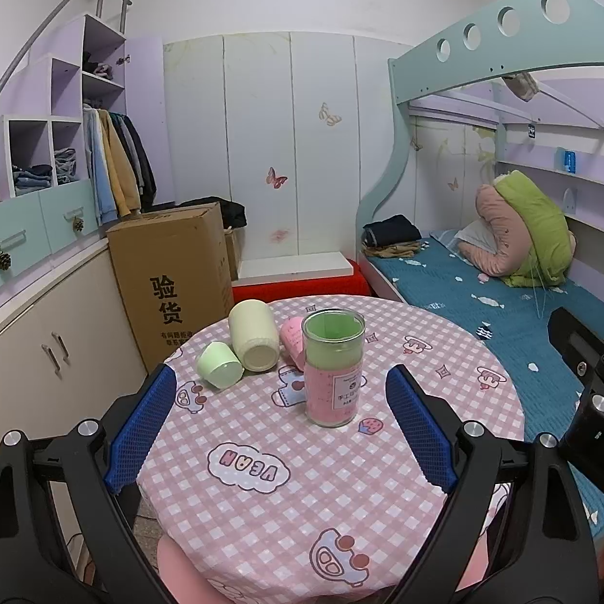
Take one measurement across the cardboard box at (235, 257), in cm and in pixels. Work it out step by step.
Actual size ≈ 27.8 cm
Endpoints: (234, 229), (237, 278)
Size in pixels = √((237 − 234)² + (278 − 229)²) = 49 px
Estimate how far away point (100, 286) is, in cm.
102.1
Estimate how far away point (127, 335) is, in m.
1.21
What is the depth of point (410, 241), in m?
1.60
